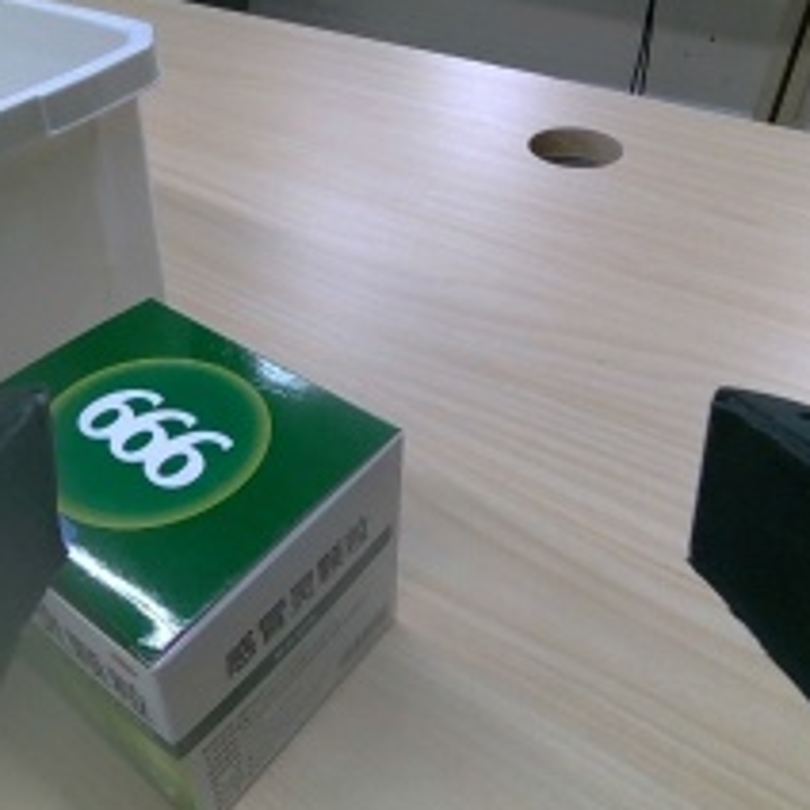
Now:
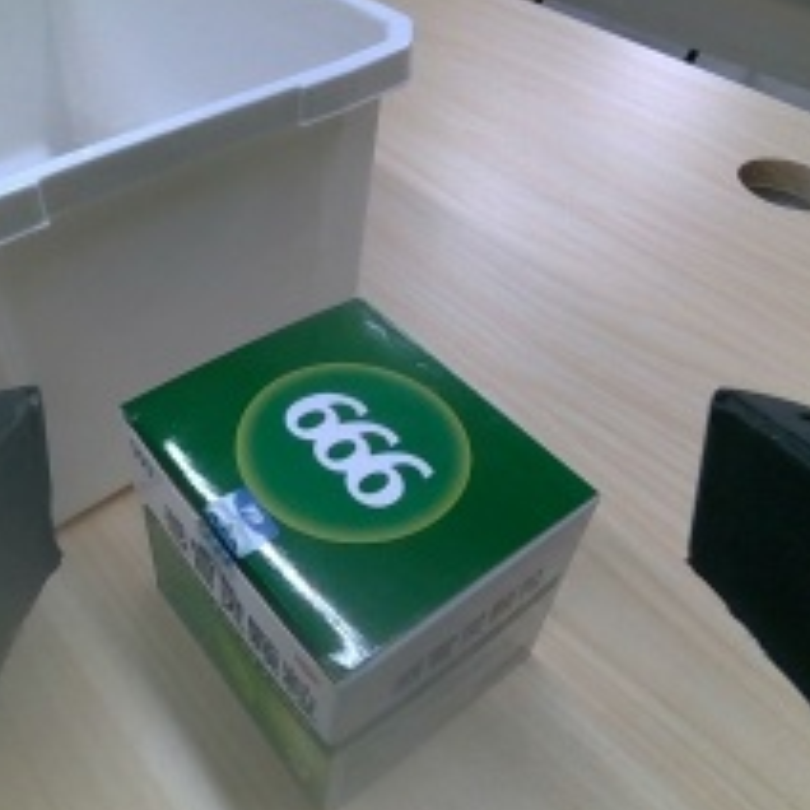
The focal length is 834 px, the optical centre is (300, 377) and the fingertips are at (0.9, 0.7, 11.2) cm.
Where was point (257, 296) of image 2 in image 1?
[52, 320]
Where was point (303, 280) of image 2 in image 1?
[99, 300]
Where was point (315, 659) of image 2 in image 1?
[126, 648]
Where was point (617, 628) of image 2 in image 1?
[474, 576]
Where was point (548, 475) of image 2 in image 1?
[349, 424]
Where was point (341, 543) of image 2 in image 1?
[144, 528]
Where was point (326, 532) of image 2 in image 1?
[127, 522]
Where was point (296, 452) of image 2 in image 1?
[91, 453]
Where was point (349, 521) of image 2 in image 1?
[150, 506]
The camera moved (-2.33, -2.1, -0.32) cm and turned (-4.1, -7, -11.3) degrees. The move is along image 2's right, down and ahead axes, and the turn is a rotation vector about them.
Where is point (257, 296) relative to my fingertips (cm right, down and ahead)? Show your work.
Match in image 1: (52, 320)
Lens distortion: small
Corrected for the turn = (52, 320) rotated by (4.1, 7, 11.3) degrees = (178, 225)
Disparity in x = 178 - 257 = -79 px
Pixels from centre = 178 - 300 = -122 px
Depth = (focal length * move right - pixels from centre * move ahead) / disparity = (834 * (-2.33) - (-122) * (-0.32)) / (-79) = (-1943.22 - 39.04) / (-79) = -1982.26 / (-79) = 25.1 cm
Right of the camera = (x - centre x) * depth / focal length = (257 - 300) * 25.1 / 834 = -1.3 cm
Down from the camera = (y - centre y) * depth / focal length = (296 - 377) * 25.1 / 834 = -2.4 cm
From the fingertips = (right, down, depth) - fingertips = (-1.3, -2.4, 25.1) - (0.9, 0.7, 11.2) = (-2.2, -3.1, 13.9) cm
Between the fingers? no
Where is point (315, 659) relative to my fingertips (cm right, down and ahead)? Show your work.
Match in image 1: (126, 648)
Lens distortion: small
Corrected for the turn = (126, 648) rotated by (4.1, 7, 11.3) degrees = (190, 551)
Disparity in x = 190 - 315 = -125 px
Pixels from centre = 190 - 300 = -110 px
Depth = (focal length * move right - pixels from centre * move ahead) / disparity = (834 * (-2.33) - (-110) * (-0.32)) / (-125) = (-1943.22 - 35.2) / (-125) = -1978.42 / (-125) = 15.8 cm
Right of the camera = (x - centre x) * depth / focal length = (315 - 300) * 15.8 / 834 = 0.3 cm
Down from the camera = (y - centre y) * depth / focal length = (659 - 377) * 15.8 / 834 = 5.3 cm
From the fingertips = (right, down, depth) - fingertips = (0.3, 5.3, 15.8) - (0.9, 0.7, 11.2) = (-0.6, 4.6, 4.6) cm
Between the fingers? no
